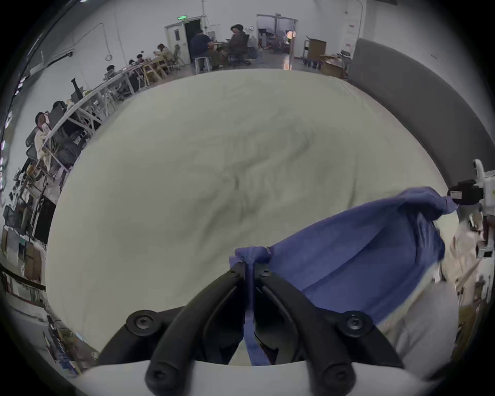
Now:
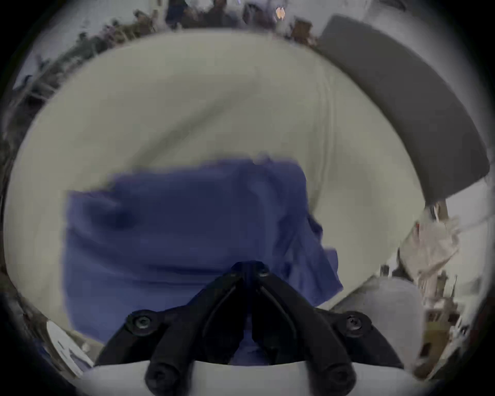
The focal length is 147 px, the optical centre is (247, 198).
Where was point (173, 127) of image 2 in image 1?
[340, 210]
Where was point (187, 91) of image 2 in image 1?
[328, 173]
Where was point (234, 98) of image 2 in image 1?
[358, 180]
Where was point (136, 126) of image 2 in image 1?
[312, 207]
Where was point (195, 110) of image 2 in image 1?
[345, 195]
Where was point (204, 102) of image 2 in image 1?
[345, 186]
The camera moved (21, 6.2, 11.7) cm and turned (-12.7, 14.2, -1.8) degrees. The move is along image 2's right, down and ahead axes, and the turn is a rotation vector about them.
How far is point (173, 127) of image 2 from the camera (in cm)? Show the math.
Same point in image 1: (340, 210)
Lens distortion: too large to triangulate
Estimated depth ≈ 16.3 cm
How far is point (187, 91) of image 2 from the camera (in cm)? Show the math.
Same point in image 1: (328, 173)
Lens distortion: too large to triangulate
Estimated depth ≈ 19.2 cm
